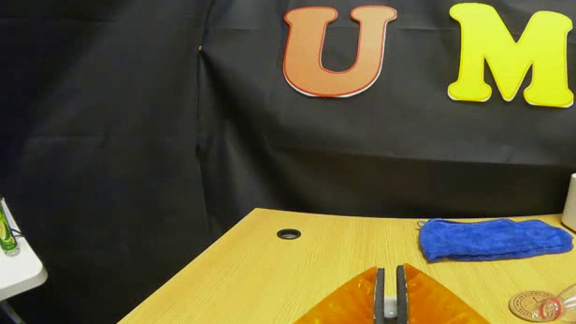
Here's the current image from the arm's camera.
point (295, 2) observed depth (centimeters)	74.8
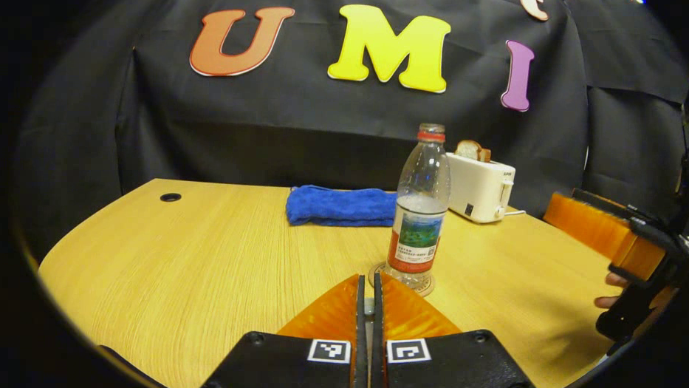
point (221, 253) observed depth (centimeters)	29.6
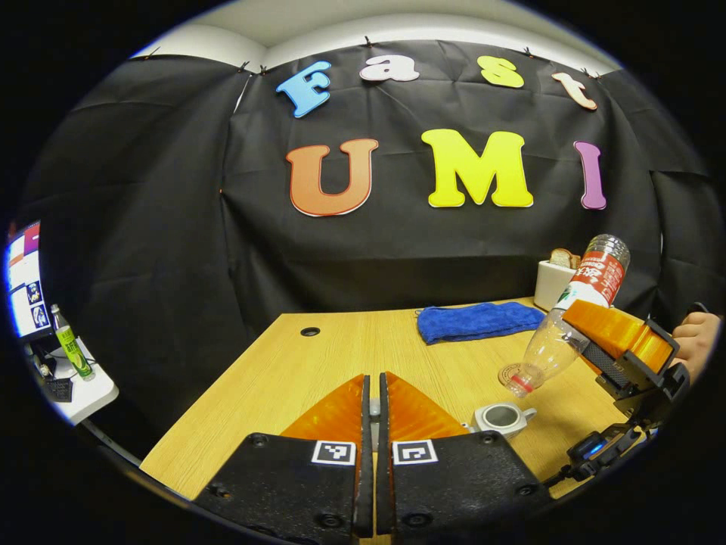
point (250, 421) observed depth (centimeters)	26.2
